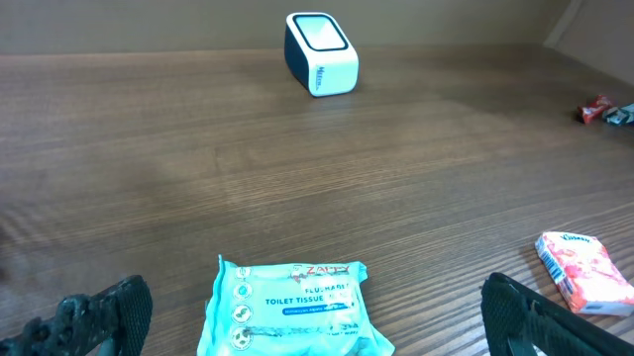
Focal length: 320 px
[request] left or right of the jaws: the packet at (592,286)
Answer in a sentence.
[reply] The lateral correction needed for the packet at (592,286) is to the right.
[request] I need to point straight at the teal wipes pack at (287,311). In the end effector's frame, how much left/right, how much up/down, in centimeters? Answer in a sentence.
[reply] In the gripper's frame, pointing the fingers straight at the teal wipes pack at (287,311) calls for a shift of 2.0 cm to the left and 10.5 cm down.
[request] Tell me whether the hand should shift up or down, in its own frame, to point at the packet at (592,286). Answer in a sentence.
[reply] In the gripper frame, pointing straight at the packet at (592,286) requires the gripper to move down.
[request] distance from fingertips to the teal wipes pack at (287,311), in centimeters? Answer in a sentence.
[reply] Right now, the teal wipes pack at (287,311) is 13.7 cm from the gripper tips.
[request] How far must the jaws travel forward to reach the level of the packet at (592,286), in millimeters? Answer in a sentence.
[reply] The fingertips would come level with the packet at (592,286) after a forward move of 134 mm.
